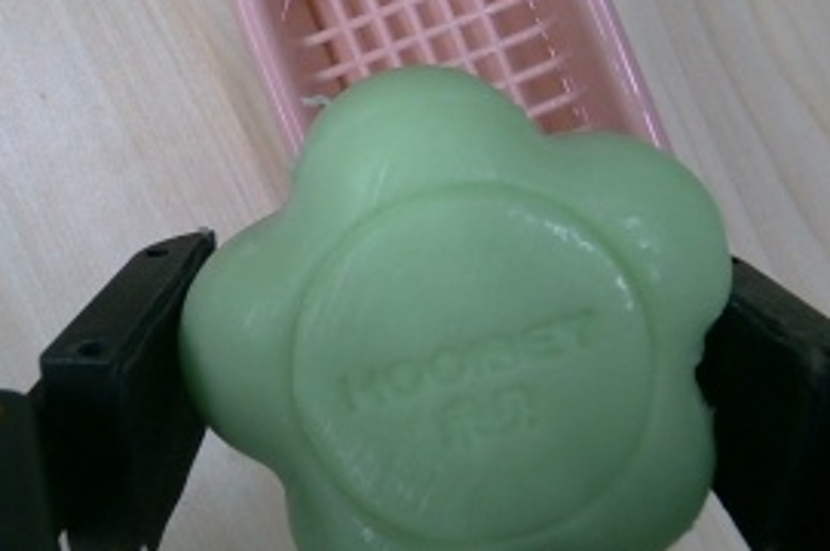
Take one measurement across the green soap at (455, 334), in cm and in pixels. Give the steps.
Physical span ~ 5.8 cm
Endpoints: (186, 311), (699, 355)
Apparent span = sqrt((699 - 186)**2 + (355 - 311)**2) = 515 px
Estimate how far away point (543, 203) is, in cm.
6.7
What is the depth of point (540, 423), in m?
0.069
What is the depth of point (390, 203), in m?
0.067
